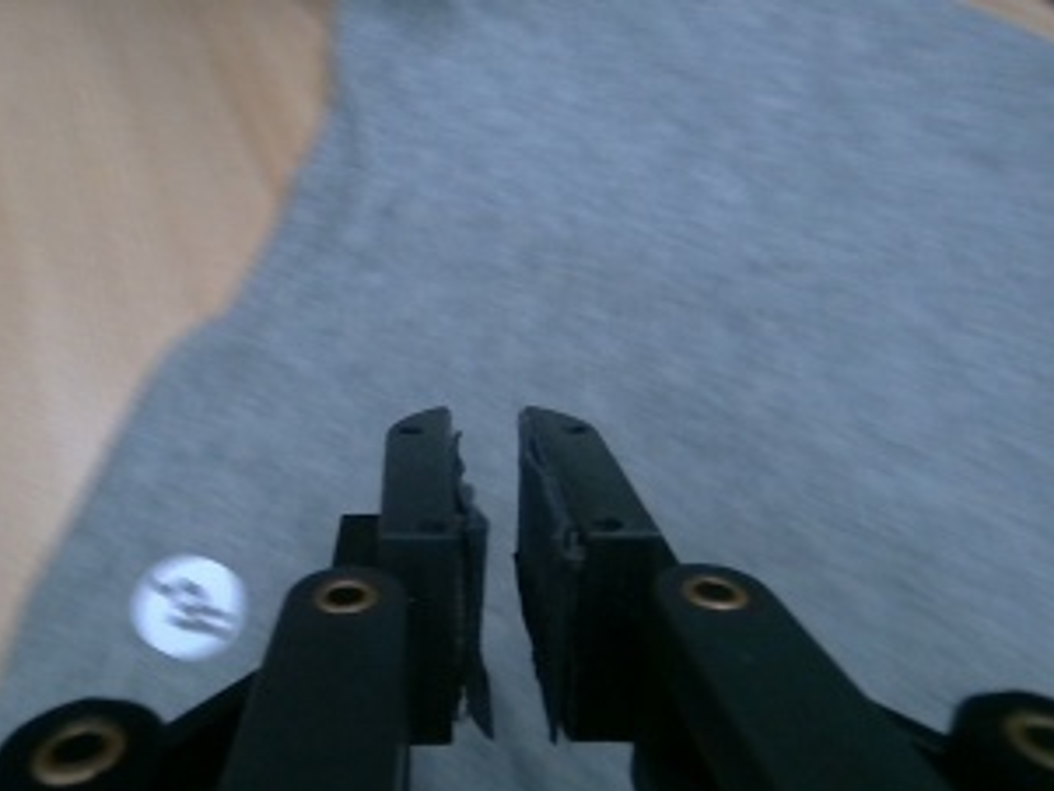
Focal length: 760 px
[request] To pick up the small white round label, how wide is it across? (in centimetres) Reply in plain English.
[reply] 2.1 centimeters or so.
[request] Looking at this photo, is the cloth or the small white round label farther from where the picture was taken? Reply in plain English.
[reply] I think the cloth.
